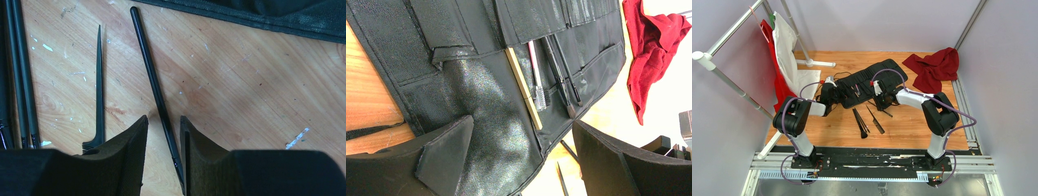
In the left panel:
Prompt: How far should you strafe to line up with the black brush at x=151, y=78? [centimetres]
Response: Left 1.0 centimeters

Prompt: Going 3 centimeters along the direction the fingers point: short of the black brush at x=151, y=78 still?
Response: Nope

